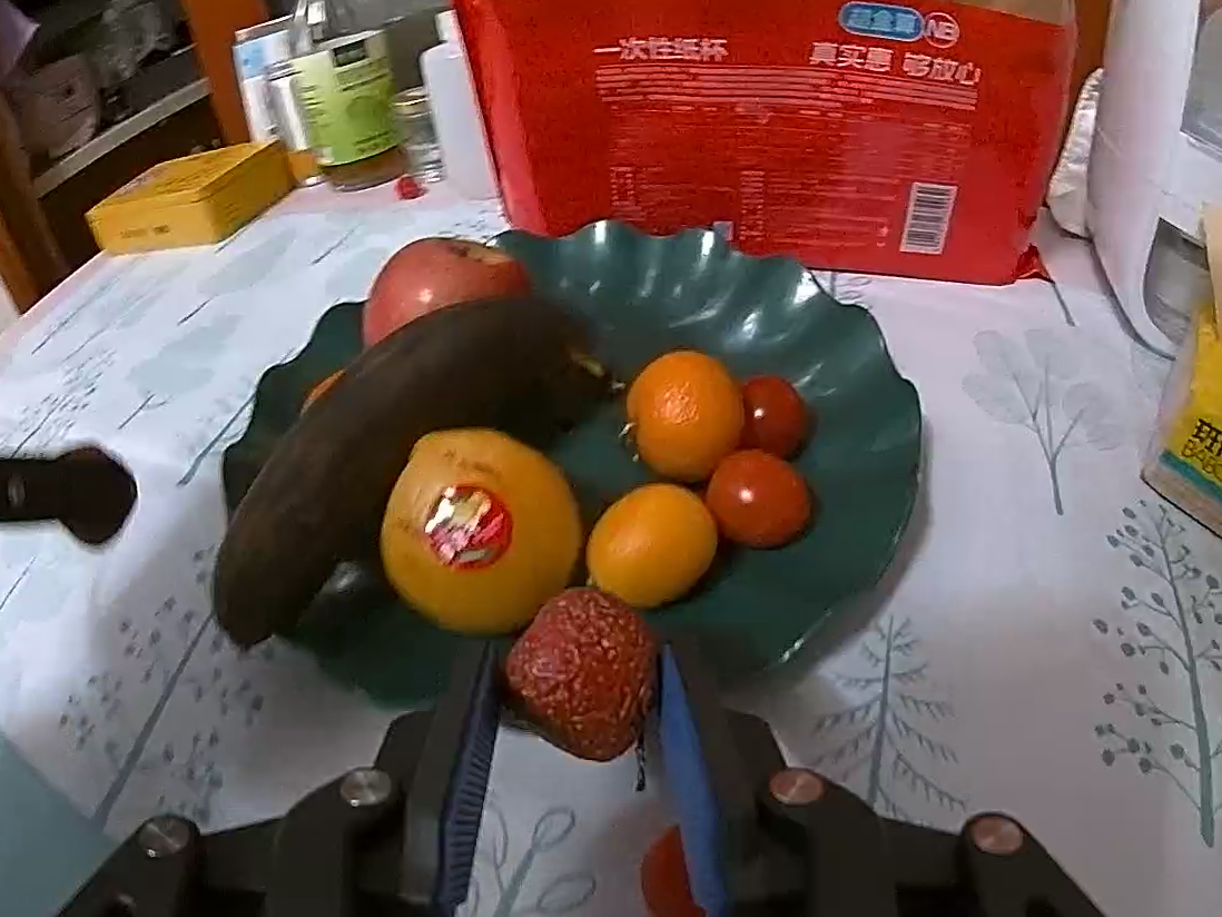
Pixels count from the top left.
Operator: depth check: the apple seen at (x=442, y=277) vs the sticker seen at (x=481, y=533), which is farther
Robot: That would be the apple.
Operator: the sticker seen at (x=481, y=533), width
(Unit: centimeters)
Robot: Around 2.0 cm, I'd say.
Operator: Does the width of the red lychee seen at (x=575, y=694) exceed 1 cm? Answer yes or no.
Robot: yes
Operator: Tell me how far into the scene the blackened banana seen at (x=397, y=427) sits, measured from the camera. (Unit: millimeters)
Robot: I'd say 178 mm.
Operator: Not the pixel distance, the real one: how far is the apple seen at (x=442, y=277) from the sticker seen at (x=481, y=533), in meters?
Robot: approx 0.110 m
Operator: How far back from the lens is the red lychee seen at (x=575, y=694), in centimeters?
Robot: Approximately 11.0 cm.
